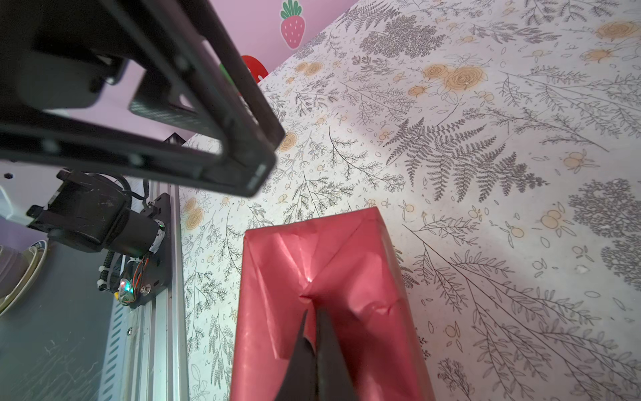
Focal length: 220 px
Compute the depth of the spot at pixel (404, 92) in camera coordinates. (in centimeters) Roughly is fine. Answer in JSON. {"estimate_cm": 33}
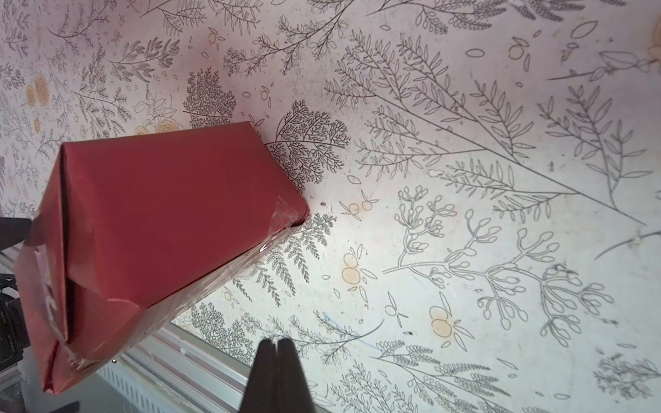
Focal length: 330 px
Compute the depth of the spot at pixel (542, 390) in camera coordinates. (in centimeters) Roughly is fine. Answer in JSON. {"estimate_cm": 20}
